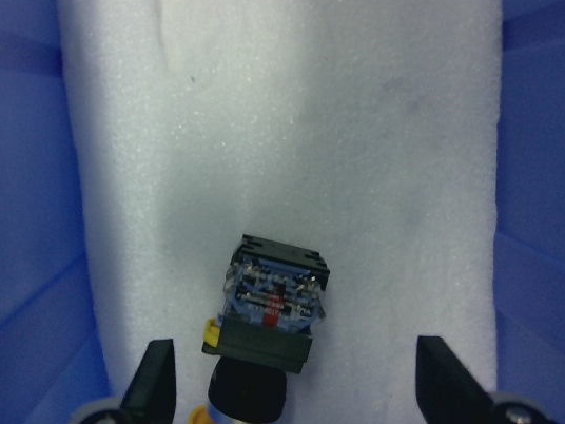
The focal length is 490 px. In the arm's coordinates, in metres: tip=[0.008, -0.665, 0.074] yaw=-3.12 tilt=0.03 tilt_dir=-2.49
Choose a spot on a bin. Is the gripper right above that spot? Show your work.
Bin: at (10, 353)
Where the gripper would land: (288, 337)
Error right in the picture ≈ -0.085 m
Error up in the picture ≈ 0.011 m (as if seen from straight overhead; perspective puts the point's pixel below the landing spot)
Picture right, in the arm's axes = (cos(yaw), sin(yaw)) = (cos(-3.12), sin(-3.12)) = (-1.000, -0.022)
Picture up, in the arm's axes = (-sin(yaw), cos(yaw)) = (0.022, -1.000)
Move = error right × picture right + error up × picture up = -0.085 × (-1.000, -0.022) + 0.011 × (0.022, -1.000) = (0.085, -0.009) m
Target = tip + move = (0.008, -0.665) + (0.085, -0.009) = (0.093, -0.674) m
Length of the move = √(0.085² + (-0.009)²) = 0.085 m
Lined up (within 0.02 m)? 0.085 ≥ 0.02, so no
